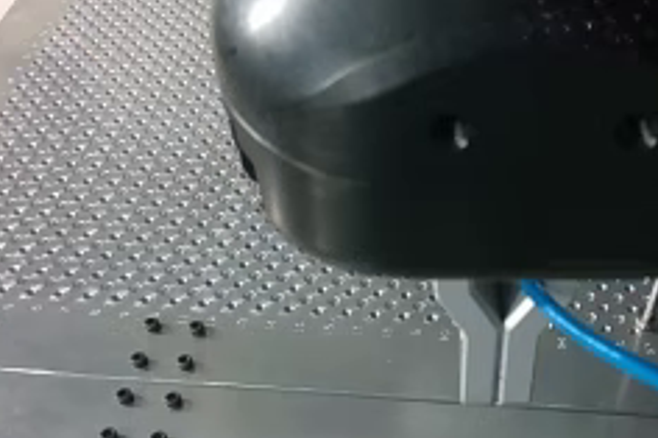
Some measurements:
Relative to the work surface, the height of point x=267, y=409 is 0 millimeters.
